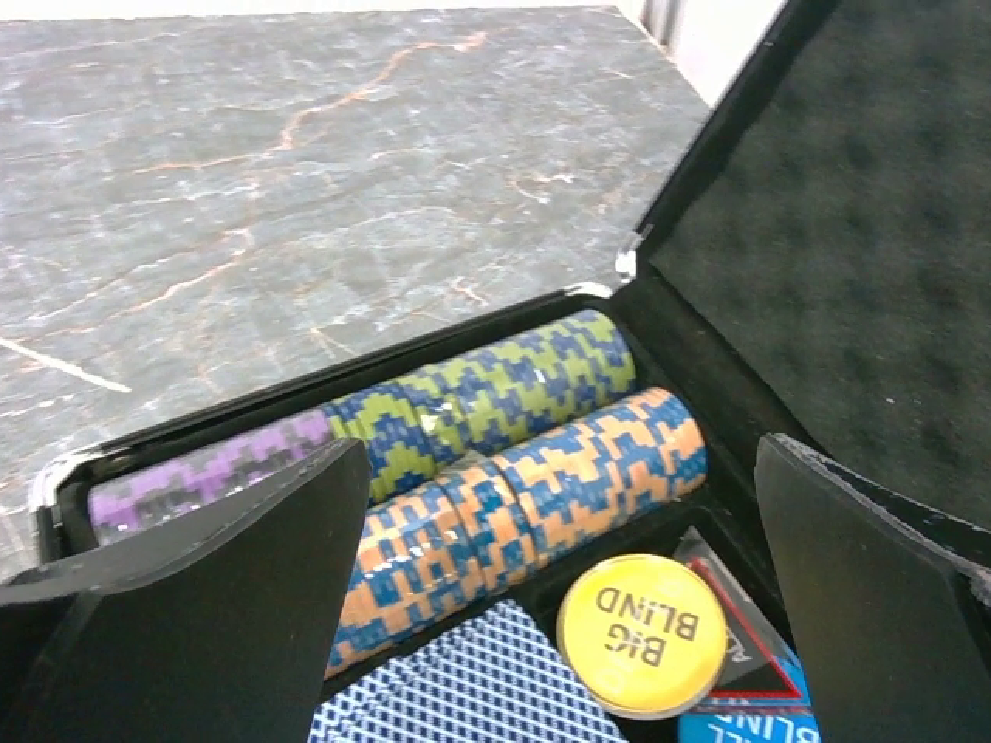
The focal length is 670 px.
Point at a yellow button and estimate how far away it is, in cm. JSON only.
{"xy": [641, 619], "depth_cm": 20.2}
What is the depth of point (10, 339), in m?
0.273
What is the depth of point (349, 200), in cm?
35.3
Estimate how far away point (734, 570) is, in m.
0.221
